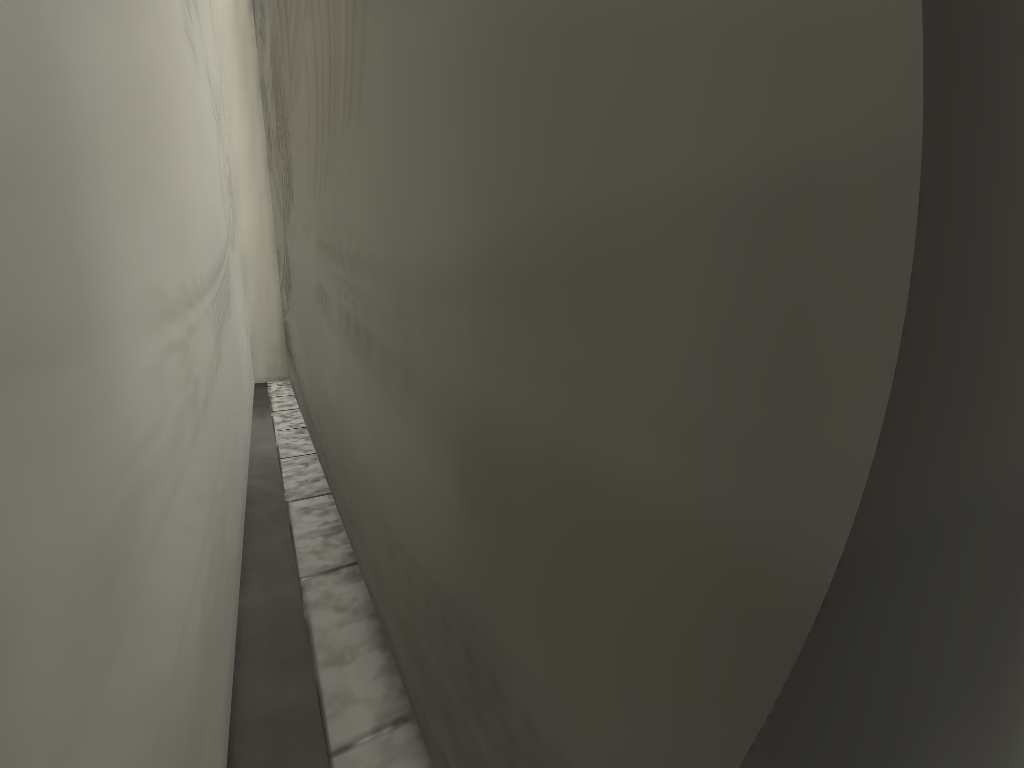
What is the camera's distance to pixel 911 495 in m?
0.018

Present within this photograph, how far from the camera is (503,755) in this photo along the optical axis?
0.821 ft

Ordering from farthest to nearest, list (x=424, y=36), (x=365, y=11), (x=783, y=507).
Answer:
(x=365, y=11), (x=424, y=36), (x=783, y=507)

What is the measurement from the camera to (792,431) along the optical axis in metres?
0.094

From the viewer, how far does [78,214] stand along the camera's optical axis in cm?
19.0

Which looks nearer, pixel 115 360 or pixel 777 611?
pixel 777 611

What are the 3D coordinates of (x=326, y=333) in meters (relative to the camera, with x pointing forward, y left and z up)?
(0.776, 0.321, 0.087)

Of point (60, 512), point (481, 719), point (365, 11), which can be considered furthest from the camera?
point (365, 11)

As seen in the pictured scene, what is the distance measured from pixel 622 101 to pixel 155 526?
31.2 centimetres

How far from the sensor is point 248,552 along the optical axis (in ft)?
2.415

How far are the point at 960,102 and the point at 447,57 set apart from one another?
27.1 cm

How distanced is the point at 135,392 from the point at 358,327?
0.277 m

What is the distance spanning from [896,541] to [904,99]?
0.300 ft

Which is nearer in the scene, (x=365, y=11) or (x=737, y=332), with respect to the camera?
(x=737, y=332)

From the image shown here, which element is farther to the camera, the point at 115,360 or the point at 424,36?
the point at 424,36

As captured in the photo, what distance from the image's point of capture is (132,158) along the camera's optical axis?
29.2 cm

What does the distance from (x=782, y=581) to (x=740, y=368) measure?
4.8 centimetres

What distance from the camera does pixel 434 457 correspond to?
31.0 centimetres

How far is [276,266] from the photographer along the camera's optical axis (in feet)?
7.442

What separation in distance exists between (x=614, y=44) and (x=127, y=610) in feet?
0.949

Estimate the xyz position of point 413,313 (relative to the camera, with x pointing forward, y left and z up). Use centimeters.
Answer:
(32.1, 7.1, 5.1)

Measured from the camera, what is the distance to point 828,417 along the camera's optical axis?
0.088m

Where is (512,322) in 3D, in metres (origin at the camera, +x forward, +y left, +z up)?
(0.195, 0.000, 0.027)
